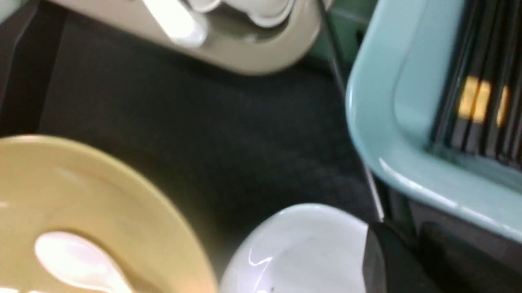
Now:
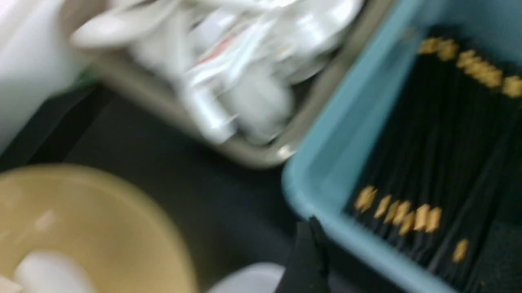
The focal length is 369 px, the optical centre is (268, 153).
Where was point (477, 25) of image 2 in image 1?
out of view
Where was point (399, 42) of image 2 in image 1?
out of view
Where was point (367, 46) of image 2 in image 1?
out of view
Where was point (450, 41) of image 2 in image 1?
out of view
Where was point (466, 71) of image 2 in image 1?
out of view
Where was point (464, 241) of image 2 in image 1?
out of view
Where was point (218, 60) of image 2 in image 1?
out of view
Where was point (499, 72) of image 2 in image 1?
out of view
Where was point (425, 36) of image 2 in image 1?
out of view
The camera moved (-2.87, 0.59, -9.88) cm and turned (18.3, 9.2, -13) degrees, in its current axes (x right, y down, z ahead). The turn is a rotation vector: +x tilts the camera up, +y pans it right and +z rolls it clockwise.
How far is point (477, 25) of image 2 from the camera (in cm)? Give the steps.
Match in image 1: out of view, so can't triangulate
Depth: about 36.0 cm
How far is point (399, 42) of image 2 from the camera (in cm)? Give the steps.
Match in image 1: out of view, so can't triangulate
Depth: about 31.0 cm
